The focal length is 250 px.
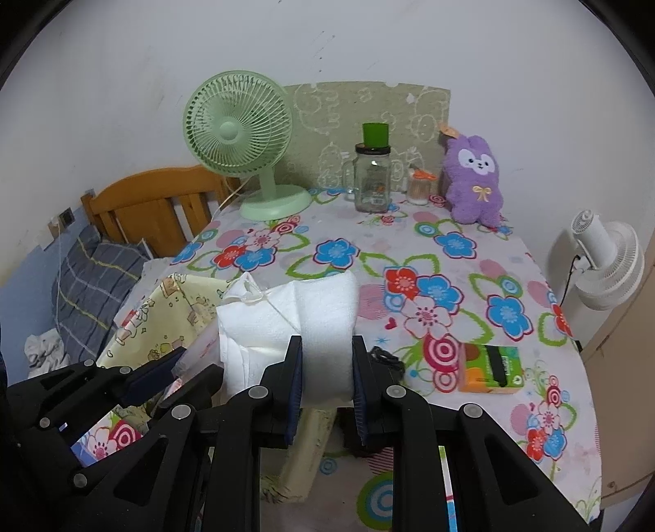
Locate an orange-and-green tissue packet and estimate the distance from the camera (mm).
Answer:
[489,368], 207 mm

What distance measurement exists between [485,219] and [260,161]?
0.474 m

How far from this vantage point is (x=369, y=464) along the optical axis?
0.178m

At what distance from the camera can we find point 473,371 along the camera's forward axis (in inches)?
8.20

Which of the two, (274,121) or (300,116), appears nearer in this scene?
(274,121)

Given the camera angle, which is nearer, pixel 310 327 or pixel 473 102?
pixel 310 327

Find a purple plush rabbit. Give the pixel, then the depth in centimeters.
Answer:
(475, 180), 43.1 centimeters

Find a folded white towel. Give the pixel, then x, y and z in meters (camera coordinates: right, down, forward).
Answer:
[303, 323], at (-0.011, 0.022, 0.126)

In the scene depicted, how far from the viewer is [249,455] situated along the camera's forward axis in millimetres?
52

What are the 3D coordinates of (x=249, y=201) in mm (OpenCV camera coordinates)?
(-185, -192, 569)

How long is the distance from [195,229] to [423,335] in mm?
801

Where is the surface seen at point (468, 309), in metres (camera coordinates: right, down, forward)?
(0.194, 0.040, 0.302)

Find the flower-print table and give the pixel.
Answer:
[471,287]

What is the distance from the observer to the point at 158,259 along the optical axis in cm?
63.4

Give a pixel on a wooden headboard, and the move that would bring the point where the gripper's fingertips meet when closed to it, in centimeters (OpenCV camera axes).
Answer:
(152, 205), offset (-64.0, -31.5, 61.0)

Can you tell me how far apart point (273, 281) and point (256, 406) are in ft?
1.016

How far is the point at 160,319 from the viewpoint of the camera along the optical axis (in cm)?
22.4

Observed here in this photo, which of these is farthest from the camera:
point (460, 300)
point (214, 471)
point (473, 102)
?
point (473, 102)

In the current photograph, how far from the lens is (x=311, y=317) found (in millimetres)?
126

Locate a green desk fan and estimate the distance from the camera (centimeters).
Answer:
(242, 135), 36.7 centimeters

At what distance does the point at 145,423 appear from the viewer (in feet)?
0.429

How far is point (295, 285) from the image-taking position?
0.445 feet

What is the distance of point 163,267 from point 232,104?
1.498ft
